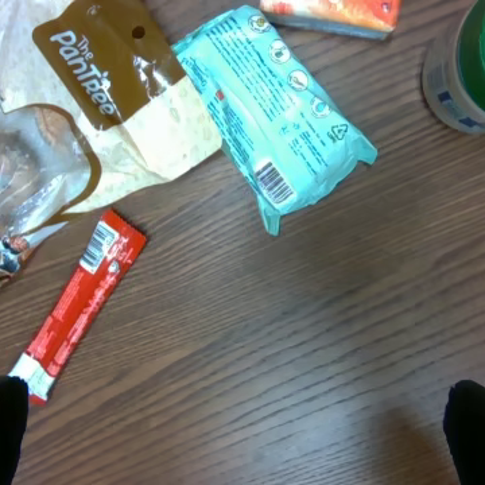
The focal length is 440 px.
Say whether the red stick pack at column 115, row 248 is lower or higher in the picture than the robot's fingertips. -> higher
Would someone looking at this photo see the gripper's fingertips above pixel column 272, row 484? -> yes
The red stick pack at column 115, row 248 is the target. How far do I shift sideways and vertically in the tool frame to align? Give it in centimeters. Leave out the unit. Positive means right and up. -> (-8.3, -5.4)
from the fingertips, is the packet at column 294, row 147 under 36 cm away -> yes
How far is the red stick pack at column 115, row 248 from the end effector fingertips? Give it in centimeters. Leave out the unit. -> 21.3
